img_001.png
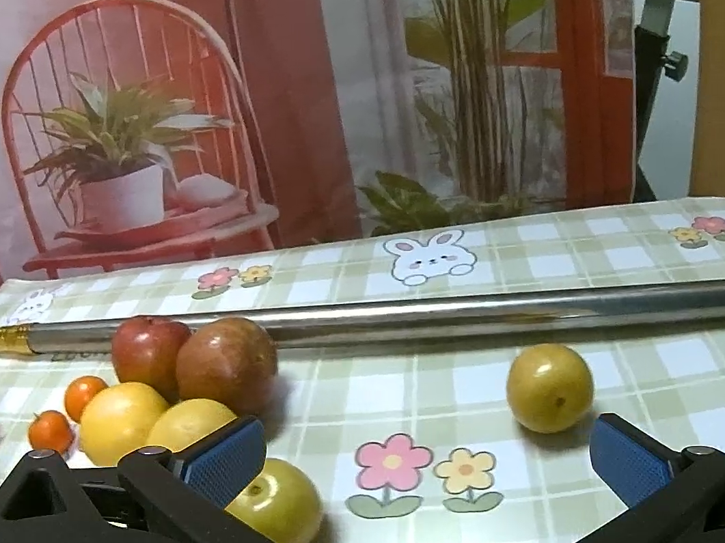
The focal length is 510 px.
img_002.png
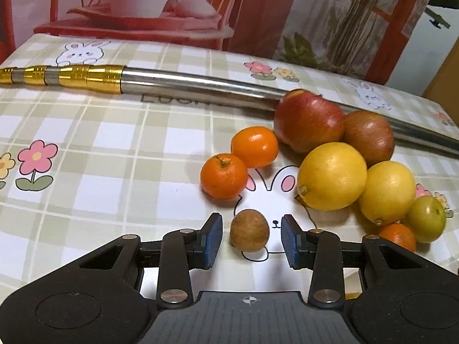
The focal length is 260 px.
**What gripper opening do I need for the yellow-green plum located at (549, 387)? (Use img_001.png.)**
4.6 cm

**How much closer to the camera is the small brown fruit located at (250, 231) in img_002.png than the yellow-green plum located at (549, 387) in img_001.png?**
8.8 cm

